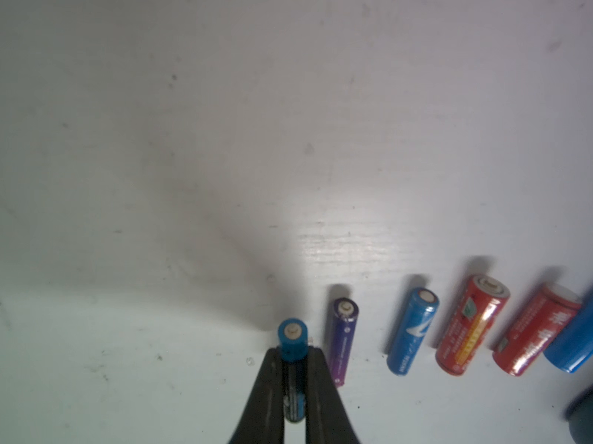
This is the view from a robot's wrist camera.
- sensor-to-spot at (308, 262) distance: 90mm
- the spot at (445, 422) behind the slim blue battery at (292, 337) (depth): 90mm
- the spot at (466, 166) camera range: 79mm
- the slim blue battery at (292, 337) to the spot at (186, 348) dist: 50mm
